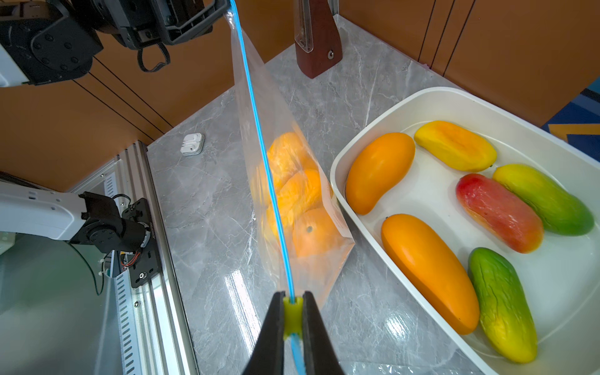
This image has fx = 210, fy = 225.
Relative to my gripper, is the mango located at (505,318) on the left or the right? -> right
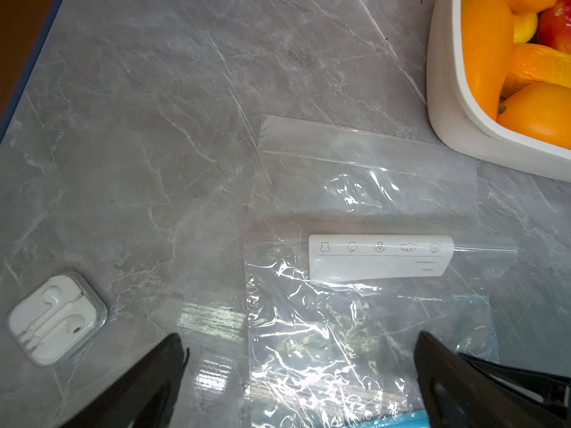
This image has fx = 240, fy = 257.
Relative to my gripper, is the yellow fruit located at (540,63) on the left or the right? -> right
